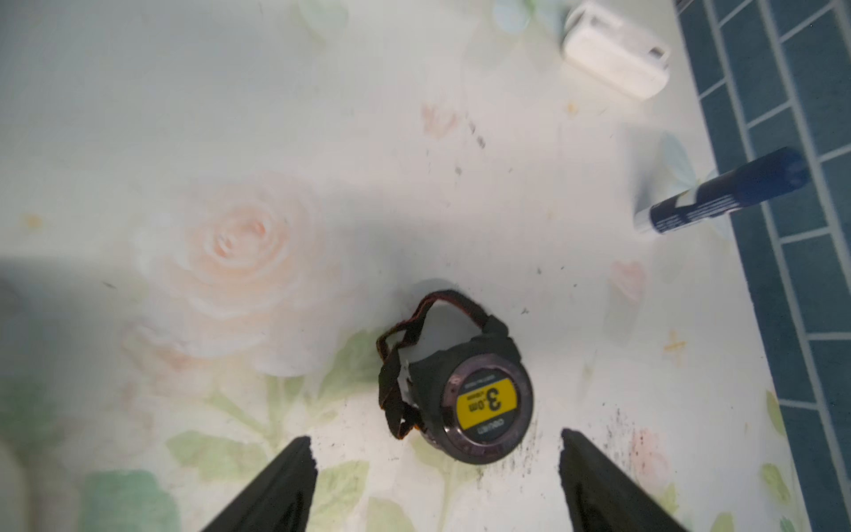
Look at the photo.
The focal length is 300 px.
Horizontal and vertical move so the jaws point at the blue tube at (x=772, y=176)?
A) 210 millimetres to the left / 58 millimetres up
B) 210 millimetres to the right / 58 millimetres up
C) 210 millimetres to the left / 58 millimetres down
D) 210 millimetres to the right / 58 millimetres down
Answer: B) 210 millimetres to the right / 58 millimetres up
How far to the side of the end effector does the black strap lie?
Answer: 15 millimetres to the left
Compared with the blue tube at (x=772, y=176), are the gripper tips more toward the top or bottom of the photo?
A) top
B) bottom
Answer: B) bottom
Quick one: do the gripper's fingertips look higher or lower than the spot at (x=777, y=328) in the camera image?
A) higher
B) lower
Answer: B) lower
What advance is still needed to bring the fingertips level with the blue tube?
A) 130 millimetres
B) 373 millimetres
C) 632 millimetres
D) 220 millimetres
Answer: A) 130 millimetres
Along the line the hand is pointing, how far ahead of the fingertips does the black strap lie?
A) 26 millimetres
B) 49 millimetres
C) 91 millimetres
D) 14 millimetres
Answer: B) 49 millimetres
